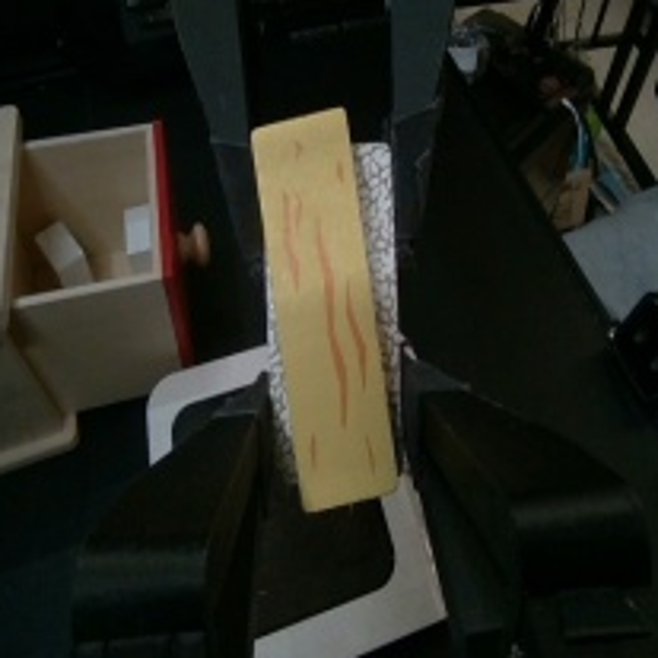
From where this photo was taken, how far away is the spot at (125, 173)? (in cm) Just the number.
35.7
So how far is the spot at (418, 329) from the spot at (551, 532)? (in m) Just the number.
0.306
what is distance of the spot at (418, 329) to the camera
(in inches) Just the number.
14.8
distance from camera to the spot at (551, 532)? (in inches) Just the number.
2.9
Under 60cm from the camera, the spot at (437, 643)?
Yes
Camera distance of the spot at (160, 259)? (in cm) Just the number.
28.7
